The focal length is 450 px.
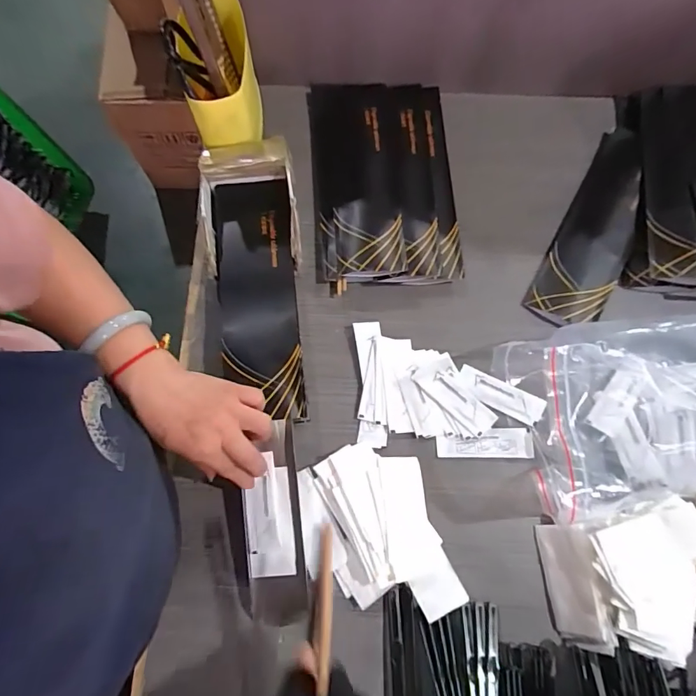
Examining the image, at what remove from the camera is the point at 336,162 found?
54.8 centimetres

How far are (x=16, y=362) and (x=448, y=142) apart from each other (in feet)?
1.729

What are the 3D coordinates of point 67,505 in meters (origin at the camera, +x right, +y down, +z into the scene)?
(-0.156, 0.087, 0.241)

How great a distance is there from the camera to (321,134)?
558mm

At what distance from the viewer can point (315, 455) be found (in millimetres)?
461

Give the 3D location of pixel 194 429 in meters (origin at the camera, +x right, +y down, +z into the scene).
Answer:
(-0.129, 0.069, 0.371)

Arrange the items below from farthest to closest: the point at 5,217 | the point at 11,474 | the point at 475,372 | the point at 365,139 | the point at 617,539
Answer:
the point at 365,139 → the point at 475,372 → the point at 617,539 → the point at 5,217 → the point at 11,474

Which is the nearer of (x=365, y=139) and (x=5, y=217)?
(x=5, y=217)

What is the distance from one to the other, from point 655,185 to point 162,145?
43.26 inches

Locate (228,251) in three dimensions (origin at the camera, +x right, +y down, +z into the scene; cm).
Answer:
(-13.6, -10.9, 50.4)

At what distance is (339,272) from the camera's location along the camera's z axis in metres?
0.501

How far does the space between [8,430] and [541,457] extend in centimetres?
44.9

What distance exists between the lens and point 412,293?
0.522 metres

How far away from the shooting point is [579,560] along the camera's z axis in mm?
414

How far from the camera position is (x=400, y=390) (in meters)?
0.478

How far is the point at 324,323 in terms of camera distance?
0.508m

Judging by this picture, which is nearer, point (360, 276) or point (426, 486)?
point (426, 486)

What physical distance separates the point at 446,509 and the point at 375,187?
0.371 meters

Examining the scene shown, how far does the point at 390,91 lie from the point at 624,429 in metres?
0.498

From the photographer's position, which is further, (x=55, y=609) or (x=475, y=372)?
(x=475, y=372)

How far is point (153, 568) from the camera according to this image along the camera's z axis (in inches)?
13.27

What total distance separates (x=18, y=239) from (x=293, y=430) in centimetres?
28.9

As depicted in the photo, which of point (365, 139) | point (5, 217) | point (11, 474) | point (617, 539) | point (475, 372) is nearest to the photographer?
point (11, 474)
